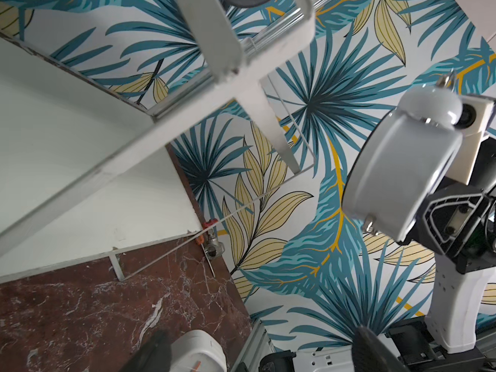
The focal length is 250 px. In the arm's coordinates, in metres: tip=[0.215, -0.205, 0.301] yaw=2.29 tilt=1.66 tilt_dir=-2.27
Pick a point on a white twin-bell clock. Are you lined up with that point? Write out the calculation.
White twin-bell clock: at (400, 167)
Spot straight below the gripper: below the picture
Gap right in the picture ≈ 0.010 m
Gap up in the picture ≈ 0.087 m
Picture right, in the arm's axes = (cos(yaw), sin(yaw)) = (cos(2.29), sin(2.29)) = (-0.659, 0.752)
Picture up, in the arm's axes = (-sin(yaw), cos(yaw)) = (-0.752, -0.659)
Move = gap right · picture right + gap up · picture up = 0.010 · (-0.659, 0.752) + 0.087 · (-0.752, -0.659) = (-0.072, -0.050) m
Target = tip + move = (0.215, -0.205) + (-0.072, -0.050) = (0.143, -0.255) m
Distance to move = √((-0.072)² + (-0.050)²) = 0.088 m
Lined up (within 0.02 m)? 0.088 ≥ 0.02, so no
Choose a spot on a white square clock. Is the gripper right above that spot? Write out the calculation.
White square clock: at (201, 365)
Spot straight below the gripper: below the picture
Gap right in the picture ≈ 0.183 m
Gap up in the picture ≈ 0.225 m
Picture right, in the arm's axes = (cos(yaw), sin(yaw)) = (cos(2.29), sin(2.29)) = (-0.659, 0.752)
Picture up, in the arm's axes = (-sin(yaw), cos(yaw)) = (-0.752, -0.659)
Move = gap right · picture right + gap up · picture up = 0.183 · (-0.659, 0.752) + 0.225 · (-0.752, -0.659) = (-0.290, -0.011) m
Target = tip + move = (0.215, -0.205) + (-0.290, -0.011) = (-0.075, -0.216) m
Distance to move = √((-0.290)² + (-0.011)²) = 0.290 m
Lined up (within 0.02 m)? 0.290 ≥ 0.02, so no
